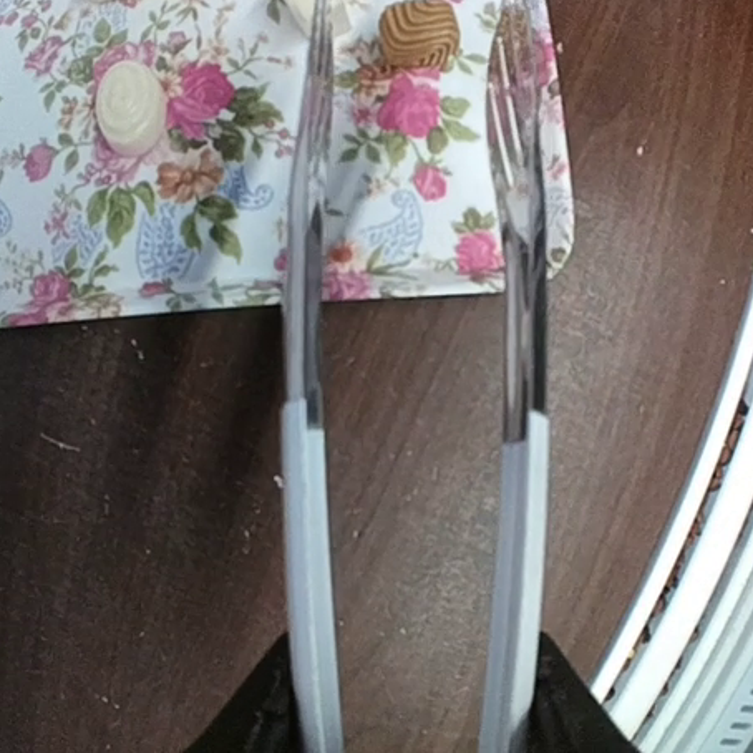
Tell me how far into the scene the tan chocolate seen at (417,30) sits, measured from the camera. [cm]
Approximately 16.8 centimetres.
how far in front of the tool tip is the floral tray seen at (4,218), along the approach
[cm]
The floral tray seen at (4,218): 11.9 centimetres.
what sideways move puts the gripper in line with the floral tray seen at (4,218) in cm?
16.1 centimetres left.
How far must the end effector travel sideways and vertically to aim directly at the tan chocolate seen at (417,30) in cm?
Approximately 0.1 centimetres right and 12.4 centimetres up.
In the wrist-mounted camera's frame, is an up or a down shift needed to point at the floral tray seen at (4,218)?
Shift up.
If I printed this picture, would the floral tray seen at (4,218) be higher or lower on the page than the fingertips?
The floral tray seen at (4,218) is higher in the picture.
